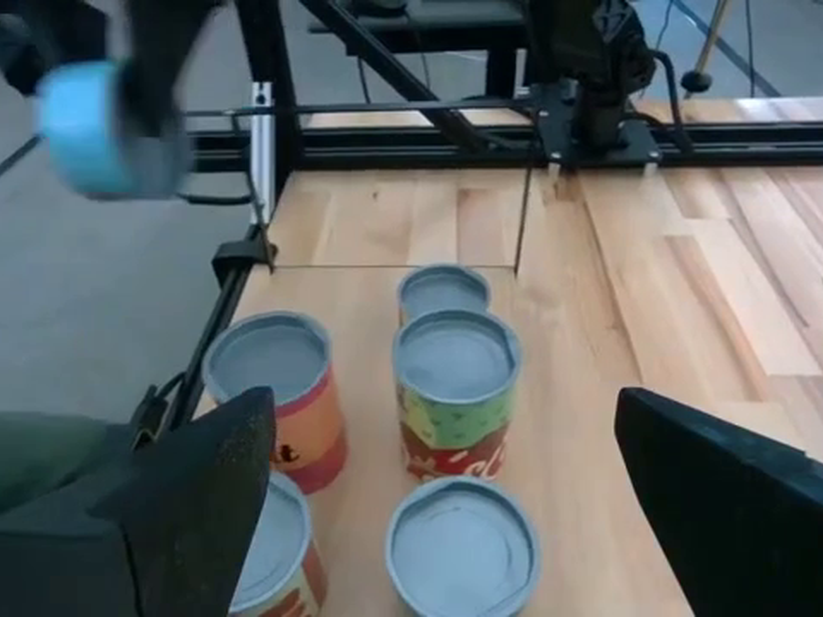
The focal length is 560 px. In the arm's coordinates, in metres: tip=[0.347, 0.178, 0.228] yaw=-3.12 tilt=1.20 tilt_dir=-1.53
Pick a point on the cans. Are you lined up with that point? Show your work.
Cans: at (453, 391)
Where the gripper would land, going straight down: below the picture
Offset right in the picture ≈ 0.007 m
Offset up in the picture ≈ 0.107 m
Picture right, in the arm's axes = (cos(yaw), sin(yaw)) = (cos(-3.12), sin(-3.12)) = (-1.000, -0.022)
Picture up, in the arm's axes = (-sin(yaw), cos(yaw)) = (0.022, -1.000)
Move = offset right × picture right + offset up × picture up = 0.007 × (-1.000, -0.022) + 0.107 × (0.022, -1.000) = (-0.005, -0.107) m
Target = tip + move = (0.347, 0.178) + (-0.005, -0.107) = (0.342, 0.071) m
Length of the move = √((-0.005)² + (-0.107)²) = 0.107 m
Lined up (within 0.02 m)? 0.107 ≥ 0.02, so no
